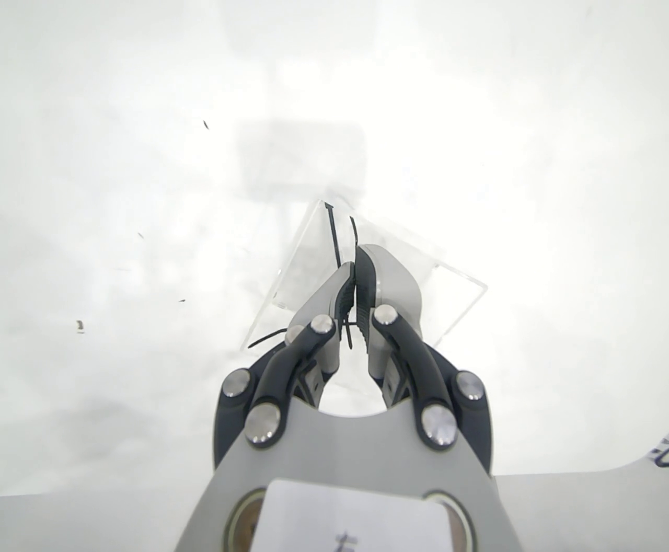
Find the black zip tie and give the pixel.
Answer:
(333, 233)

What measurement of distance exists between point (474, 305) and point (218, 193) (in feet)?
0.60

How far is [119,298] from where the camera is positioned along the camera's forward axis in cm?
15.6

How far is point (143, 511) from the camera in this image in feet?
0.89

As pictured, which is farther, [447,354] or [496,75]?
[447,354]

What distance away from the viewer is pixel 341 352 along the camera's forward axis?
18.2cm

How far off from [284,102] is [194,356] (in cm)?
18.7

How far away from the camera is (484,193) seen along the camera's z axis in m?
0.14

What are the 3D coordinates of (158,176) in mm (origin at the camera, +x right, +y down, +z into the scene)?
(-106, -44, 126)

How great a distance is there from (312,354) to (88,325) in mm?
193

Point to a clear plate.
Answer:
[449,294]

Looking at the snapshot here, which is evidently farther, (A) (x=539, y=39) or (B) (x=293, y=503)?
(A) (x=539, y=39)

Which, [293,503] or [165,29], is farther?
[165,29]

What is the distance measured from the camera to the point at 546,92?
0.381 ft

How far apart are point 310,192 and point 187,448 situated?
27.2cm

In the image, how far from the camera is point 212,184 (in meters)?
0.13

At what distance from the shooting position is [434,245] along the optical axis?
0.15 m

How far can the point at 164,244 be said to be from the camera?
0.14 m

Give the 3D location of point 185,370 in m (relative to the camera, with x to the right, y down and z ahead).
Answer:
(-0.133, 0.089, 0.184)
